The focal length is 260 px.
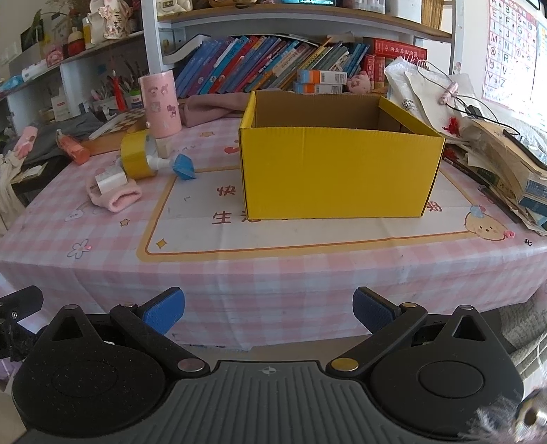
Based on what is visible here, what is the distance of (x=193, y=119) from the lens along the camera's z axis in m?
0.610

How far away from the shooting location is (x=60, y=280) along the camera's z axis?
264mm

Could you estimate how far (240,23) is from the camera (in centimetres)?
72.2

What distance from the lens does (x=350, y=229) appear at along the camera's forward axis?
11.87 inches

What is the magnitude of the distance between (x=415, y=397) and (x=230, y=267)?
0.232 meters

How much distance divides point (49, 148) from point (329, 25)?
38.49 inches

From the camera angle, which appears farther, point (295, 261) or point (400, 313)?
point (295, 261)

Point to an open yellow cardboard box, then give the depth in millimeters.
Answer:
(337, 174), 275 millimeters

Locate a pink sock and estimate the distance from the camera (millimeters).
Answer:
(117, 198), 327 millimeters

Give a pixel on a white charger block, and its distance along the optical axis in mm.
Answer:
(110, 180), 355 mm

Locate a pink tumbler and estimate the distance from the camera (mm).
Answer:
[162, 103], 520 mm

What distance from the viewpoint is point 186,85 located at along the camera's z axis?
2.351 ft

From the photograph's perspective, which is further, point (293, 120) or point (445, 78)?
point (445, 78)

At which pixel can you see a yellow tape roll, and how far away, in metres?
[136, 159], 0.363 metres

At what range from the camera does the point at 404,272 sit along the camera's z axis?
25.9 centimetres

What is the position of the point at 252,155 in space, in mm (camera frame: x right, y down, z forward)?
(-21, -68, 260)

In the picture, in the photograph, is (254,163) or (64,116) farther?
(64,116)

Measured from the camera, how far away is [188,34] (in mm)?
748

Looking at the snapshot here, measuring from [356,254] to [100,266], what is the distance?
0.293 metres

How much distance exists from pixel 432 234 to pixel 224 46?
740mm

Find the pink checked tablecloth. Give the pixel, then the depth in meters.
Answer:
(311,274), 0.256 meters

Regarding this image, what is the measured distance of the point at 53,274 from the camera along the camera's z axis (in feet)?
0.849

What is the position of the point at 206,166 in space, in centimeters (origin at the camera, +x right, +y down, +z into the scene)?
(-11.6, -9.7, 43.6)
